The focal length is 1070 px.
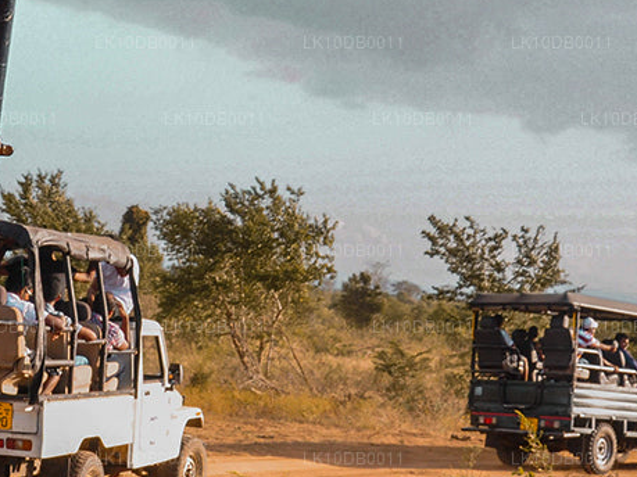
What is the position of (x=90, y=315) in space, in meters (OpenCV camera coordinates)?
(-1.99, 0.67, 9.18)

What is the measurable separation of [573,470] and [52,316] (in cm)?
972

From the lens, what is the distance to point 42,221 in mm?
23173

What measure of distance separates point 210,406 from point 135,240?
10359mm

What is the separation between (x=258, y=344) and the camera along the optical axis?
24458mm

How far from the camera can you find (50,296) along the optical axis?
8.51 m

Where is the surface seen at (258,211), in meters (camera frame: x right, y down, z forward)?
(-1.36, -0.59, 23.89)

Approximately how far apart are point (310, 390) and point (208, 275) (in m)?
3.86

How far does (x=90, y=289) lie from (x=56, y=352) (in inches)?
31.7

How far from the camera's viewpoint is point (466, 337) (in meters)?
28.2

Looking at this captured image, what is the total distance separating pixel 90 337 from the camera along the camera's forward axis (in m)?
8.85

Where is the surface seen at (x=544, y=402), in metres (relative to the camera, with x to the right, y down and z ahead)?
(2.96, 2.22, 14.85)

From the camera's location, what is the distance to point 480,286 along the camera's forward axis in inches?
1093

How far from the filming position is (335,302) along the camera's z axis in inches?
1862

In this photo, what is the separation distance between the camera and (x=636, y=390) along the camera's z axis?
53.4 ft

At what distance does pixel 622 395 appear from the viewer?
1593cm
